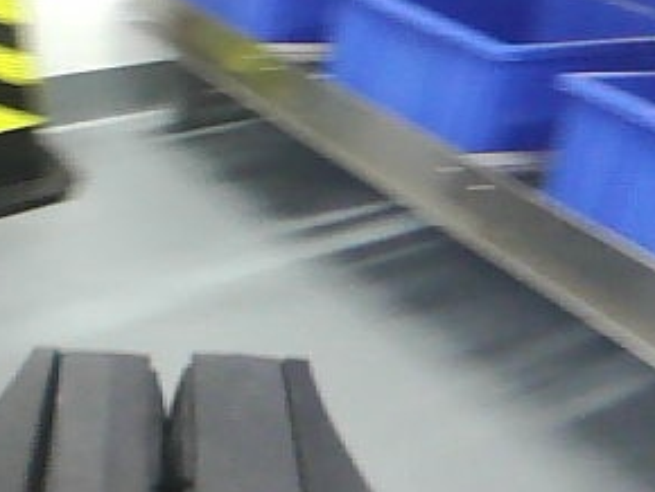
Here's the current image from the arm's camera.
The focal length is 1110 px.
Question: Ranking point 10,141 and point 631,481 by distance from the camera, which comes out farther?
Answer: point 10,141

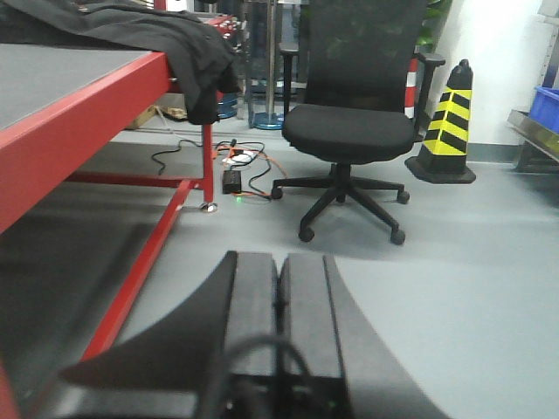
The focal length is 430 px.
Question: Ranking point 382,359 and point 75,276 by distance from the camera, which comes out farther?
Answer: point 75,276

